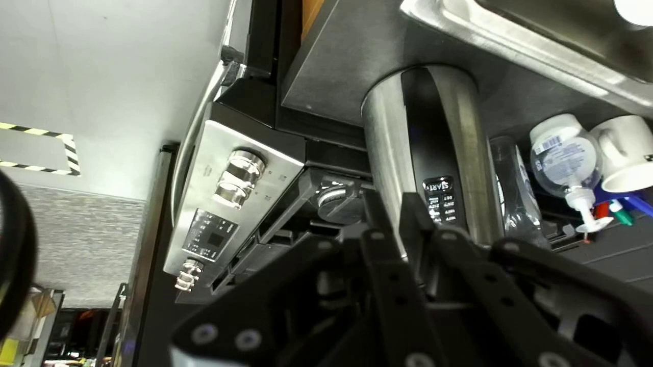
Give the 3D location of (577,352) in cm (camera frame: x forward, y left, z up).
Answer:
(7.2, -4.8, -3.3)

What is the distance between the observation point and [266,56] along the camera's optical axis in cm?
55.1

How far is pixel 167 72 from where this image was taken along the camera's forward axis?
1673 millimetres

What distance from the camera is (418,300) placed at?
0.089m

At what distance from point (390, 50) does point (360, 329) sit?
15.39 inches

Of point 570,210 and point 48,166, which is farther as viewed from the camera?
point 48,166

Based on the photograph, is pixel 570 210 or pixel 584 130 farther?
pixel 570 210

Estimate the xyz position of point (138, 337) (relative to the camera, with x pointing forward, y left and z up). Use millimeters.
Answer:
(1609, 810, -663)

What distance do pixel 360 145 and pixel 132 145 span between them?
202.1cm

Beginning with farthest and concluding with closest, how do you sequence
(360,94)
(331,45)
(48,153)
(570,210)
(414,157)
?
(48,153), (570,210), (360,94), (331,45), (414,157)

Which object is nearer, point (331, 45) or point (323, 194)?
point (331, 45)

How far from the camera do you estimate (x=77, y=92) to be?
1.766m

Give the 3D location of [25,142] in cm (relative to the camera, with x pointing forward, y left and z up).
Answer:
(210.7, 169.4, 23.1)

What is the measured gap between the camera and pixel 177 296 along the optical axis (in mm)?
1753

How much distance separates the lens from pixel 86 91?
5.778ft

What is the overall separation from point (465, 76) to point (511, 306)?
16.37 inches

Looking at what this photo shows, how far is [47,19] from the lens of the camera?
140.5 centimetres

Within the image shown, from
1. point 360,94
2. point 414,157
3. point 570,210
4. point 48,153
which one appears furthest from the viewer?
point 48,153

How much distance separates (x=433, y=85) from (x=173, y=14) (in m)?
1.365

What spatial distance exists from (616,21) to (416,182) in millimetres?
389

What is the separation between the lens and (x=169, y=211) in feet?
6.530

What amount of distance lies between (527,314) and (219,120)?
17.11 inches

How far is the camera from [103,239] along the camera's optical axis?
3503mm
